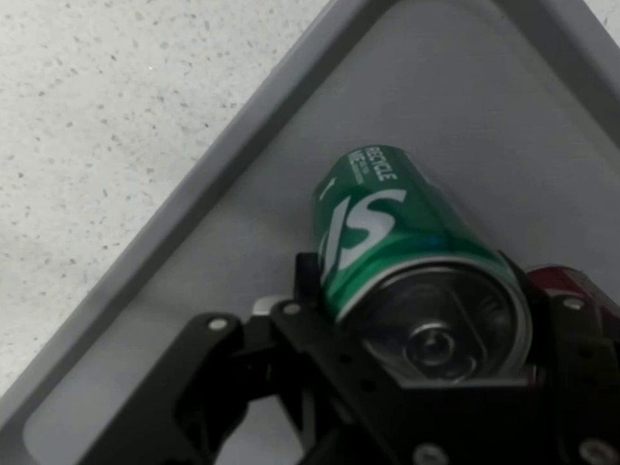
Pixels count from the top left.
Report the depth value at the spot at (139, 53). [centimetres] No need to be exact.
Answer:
20 cm
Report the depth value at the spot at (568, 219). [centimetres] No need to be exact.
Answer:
24 cm
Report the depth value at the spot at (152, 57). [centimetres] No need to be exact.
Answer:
21 cm
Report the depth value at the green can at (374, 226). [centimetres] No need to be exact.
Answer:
14 cm
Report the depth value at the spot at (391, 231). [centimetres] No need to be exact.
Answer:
14 cm
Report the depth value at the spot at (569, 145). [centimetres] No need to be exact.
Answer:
23 cm
